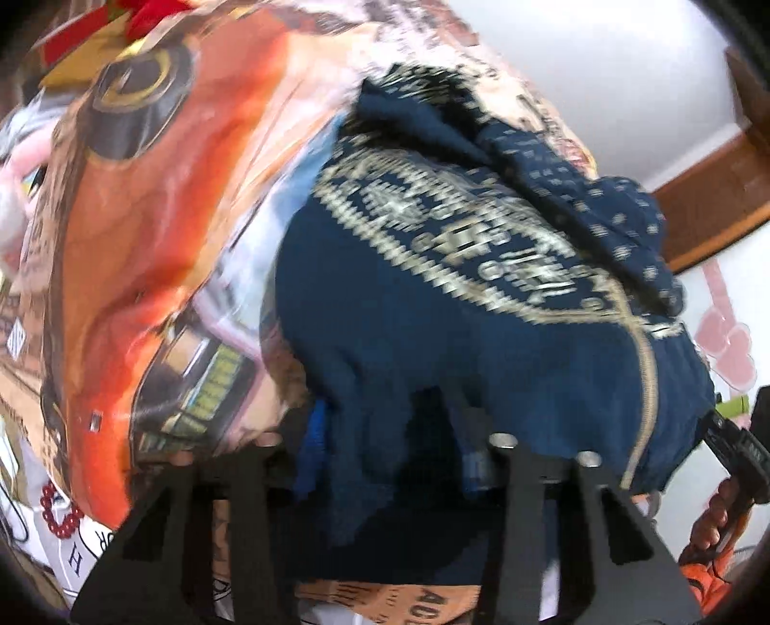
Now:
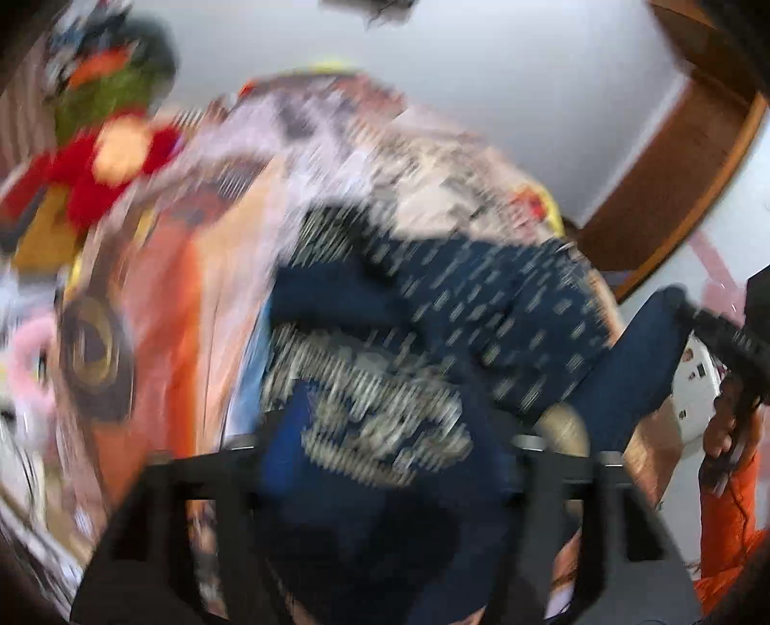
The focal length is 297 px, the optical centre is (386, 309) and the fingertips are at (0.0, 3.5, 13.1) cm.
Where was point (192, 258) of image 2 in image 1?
[286, 43]
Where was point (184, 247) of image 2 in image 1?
[281, 33]
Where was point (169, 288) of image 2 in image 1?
[255, 54]
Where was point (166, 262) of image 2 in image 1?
[261, 34]
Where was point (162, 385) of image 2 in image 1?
[208, 127]
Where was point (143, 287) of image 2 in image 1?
[228, 43]
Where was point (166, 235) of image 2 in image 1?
[266, 19]
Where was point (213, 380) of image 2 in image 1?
[266, 152]
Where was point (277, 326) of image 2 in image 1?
[349, 135]
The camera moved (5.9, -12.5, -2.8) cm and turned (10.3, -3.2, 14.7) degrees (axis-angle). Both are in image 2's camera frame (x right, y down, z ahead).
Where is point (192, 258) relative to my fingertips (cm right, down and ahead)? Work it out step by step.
Same point in image 1: (286, 43)
Lens distortion: too large to triangulate
Estimated depth ≈ 25.0 cm
Right of the camera ≈ -19.6 cm
Down from the camera ≈ -5.2 cm
Offset = (right, down, depth) − fingertips = (-19.6, -5.2, 25.0) − (0.0, 3.5, 13.1) = (-19.6, -8.7, 11.9) cm
If I closed now, would that point be between the fingertips? no
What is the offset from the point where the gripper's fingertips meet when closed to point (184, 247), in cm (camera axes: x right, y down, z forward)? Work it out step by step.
Same point in image 1: (281, 33)
Lens distortion: too large to triangulate
Estimated depth ≈ 24.5 cm
Right of the camera ≈ -20.4 cm
Down from the camera ≈ -6.3 cm
Offset = (right, down, depth) − fingertips = (-20.4, -6.3, 24.5) − (0.0, 3.5, 13.1) = (-20.4, -9.8, 11.4) cm
If I closed now, would that point be between the fingertips? no
